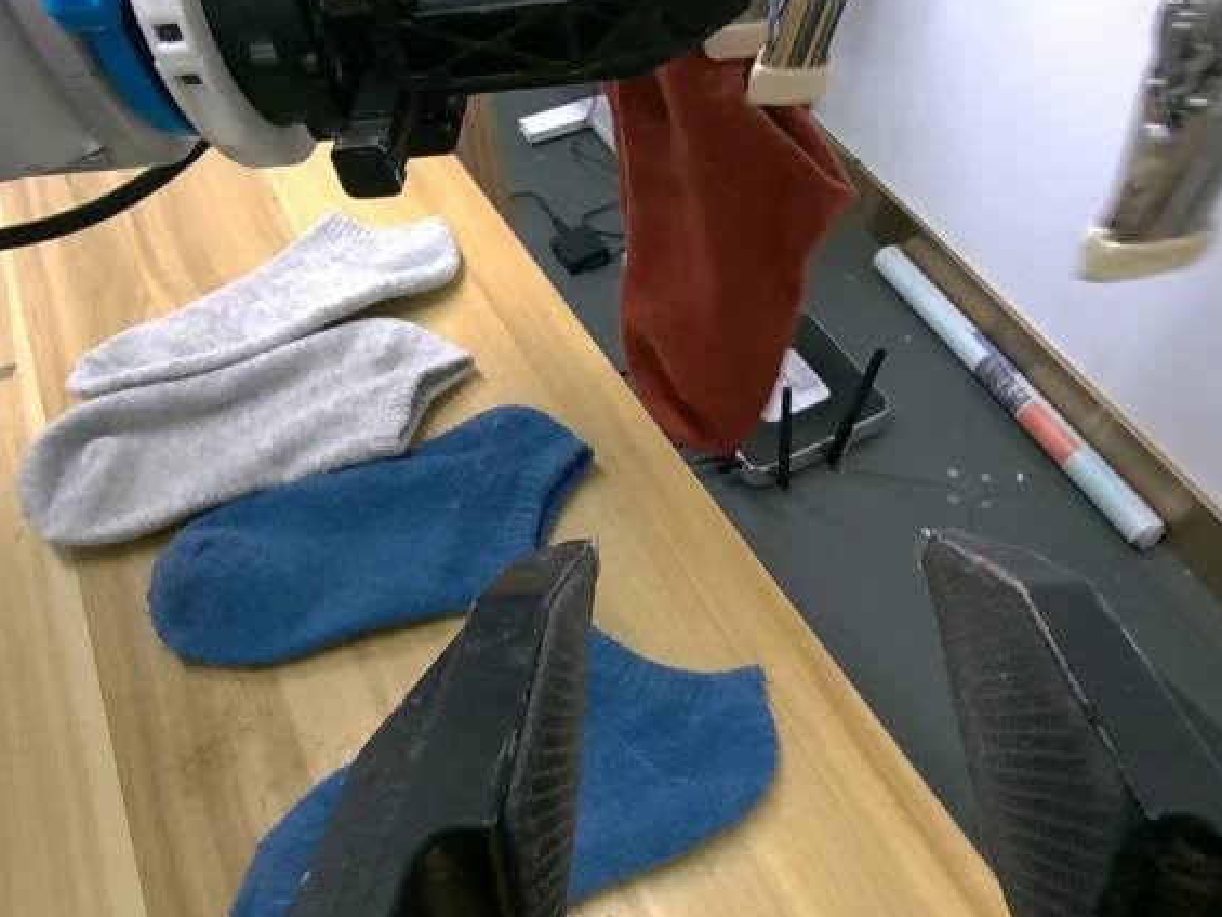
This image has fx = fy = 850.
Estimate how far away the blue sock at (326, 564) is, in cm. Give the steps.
True size ~ 17.4 cm
Opposite edges: (157, 625), (583, 474)
Size in the image = sqrt((583 - 157)**2 + (625 - 474)**2) = 452 px
Distance from the camera = focal length * true size / size in the image = 850 * 17.4 / 452 = 32.7 cm
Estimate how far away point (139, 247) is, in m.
0.47
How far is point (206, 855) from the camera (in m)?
0.28
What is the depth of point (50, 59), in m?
0.18
